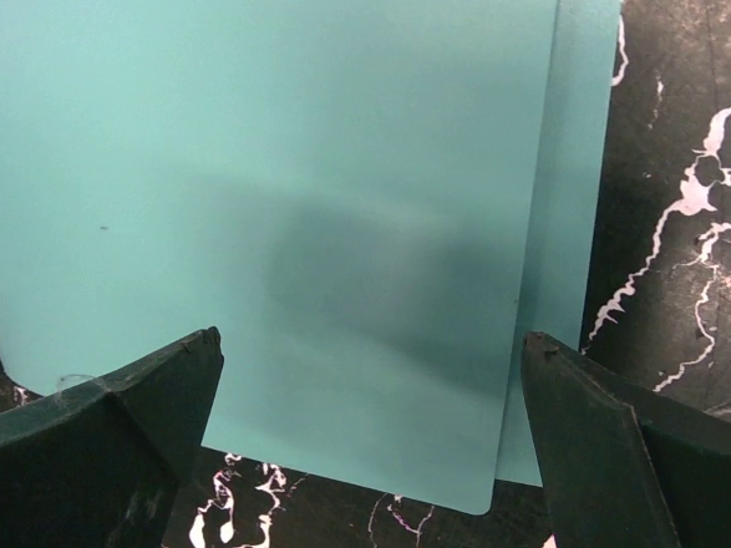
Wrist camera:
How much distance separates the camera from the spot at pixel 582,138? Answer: Close to 0.137 metres.
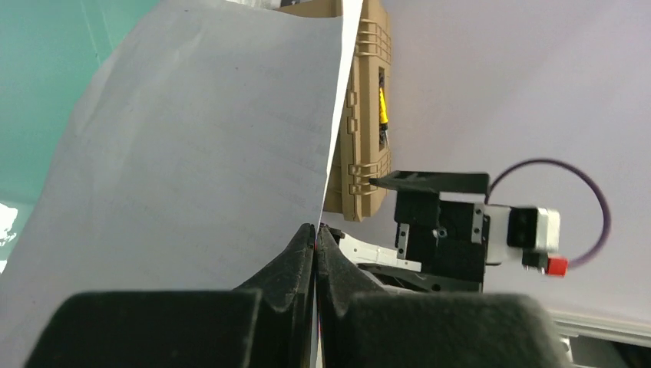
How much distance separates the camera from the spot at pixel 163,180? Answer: Close to 0.196 metres.
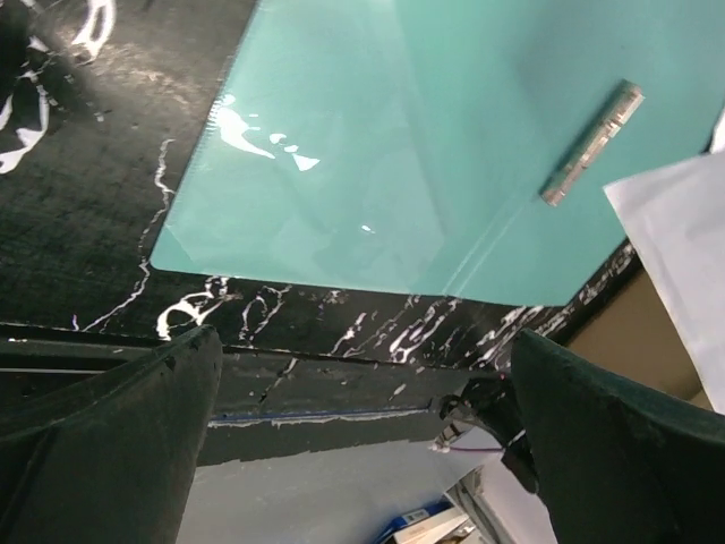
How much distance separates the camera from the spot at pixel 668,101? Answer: Close to 0.384 metres.
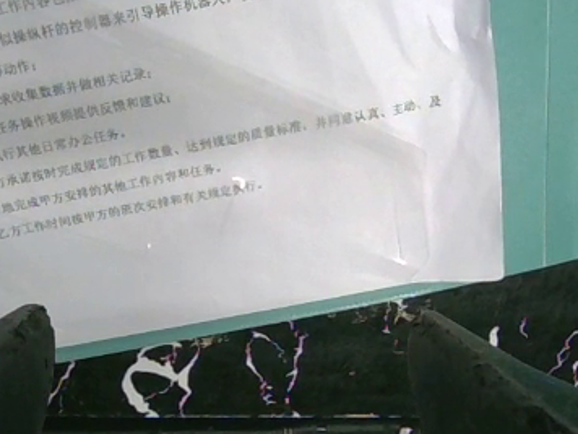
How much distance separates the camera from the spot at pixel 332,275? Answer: Close to 0.257 metres.
